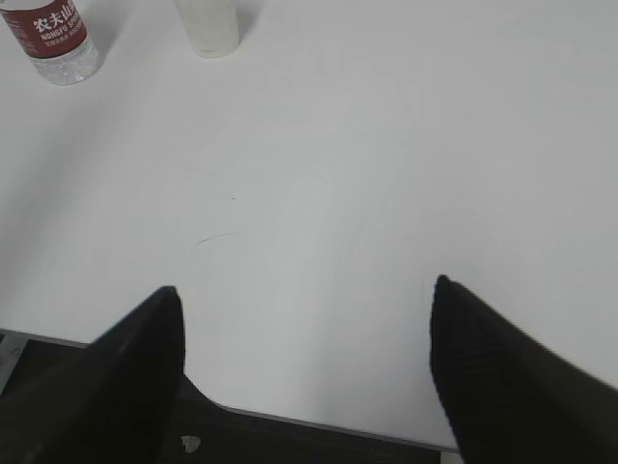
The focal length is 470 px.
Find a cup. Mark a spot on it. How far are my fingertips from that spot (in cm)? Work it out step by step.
Where the fingertips would meet: at (306, 313), depth ≈ 12.1 cm
Cup: at (208, 27), depth ≈ 48.0 cm
Forward = object depth - fingertip depth = 48.0 - 12.1 = 35.9 cm
Right of the fingertips ≈ -10.2 cm
Down from the fingertips ≈ -21.3 cm
Straight-line distance = sqrt(forward^2 + right^2 + down^2) = sqrt(35.9^2 + (-10.2)^2 + (-21.3)^2) = 43.0 cm
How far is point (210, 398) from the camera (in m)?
0.321
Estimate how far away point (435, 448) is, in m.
0.303
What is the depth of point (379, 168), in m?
0.422
